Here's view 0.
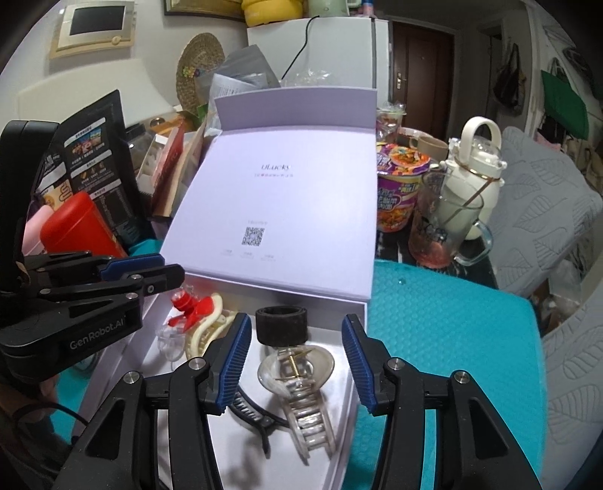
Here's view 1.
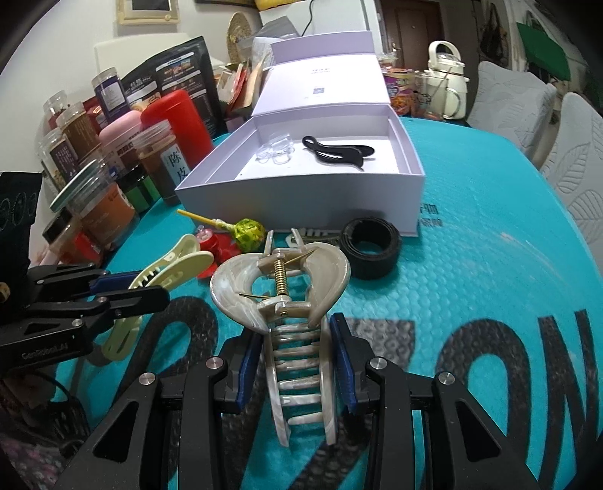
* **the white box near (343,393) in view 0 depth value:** 17 centimeters
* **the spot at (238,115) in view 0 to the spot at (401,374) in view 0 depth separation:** 21 centimeters
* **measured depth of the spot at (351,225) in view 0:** 20 centimeters
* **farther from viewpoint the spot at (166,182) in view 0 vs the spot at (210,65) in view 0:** the spot at (210,65) in view 0
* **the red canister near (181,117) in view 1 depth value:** 31 centimeters
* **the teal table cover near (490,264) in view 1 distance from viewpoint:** 14 centimeters
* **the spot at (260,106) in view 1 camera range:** 33 centimeters
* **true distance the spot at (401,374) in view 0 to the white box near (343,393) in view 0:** 13 centimeters
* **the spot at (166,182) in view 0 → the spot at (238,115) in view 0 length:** 14 centimeters
